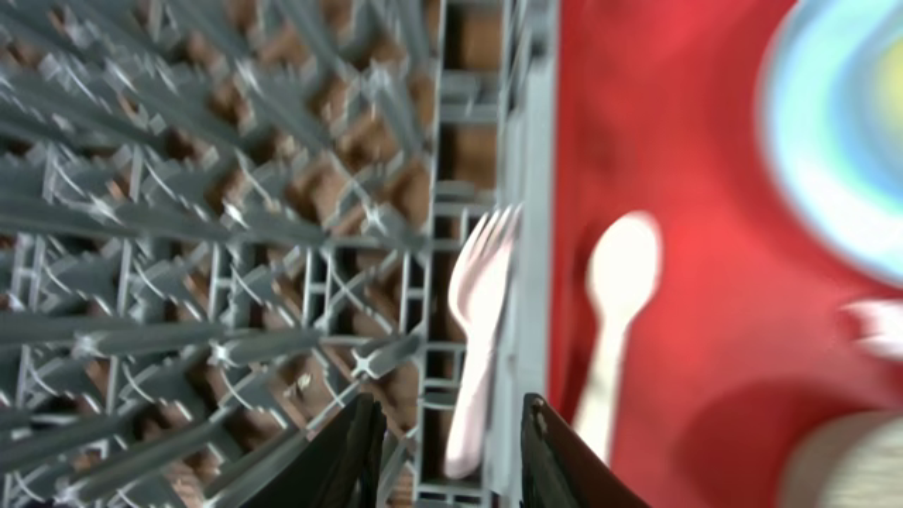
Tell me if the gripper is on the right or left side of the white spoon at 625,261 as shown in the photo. left
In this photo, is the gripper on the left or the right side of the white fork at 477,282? left
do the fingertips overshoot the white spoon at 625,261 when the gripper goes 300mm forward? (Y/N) Y
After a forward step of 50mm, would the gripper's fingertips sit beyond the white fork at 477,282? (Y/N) N
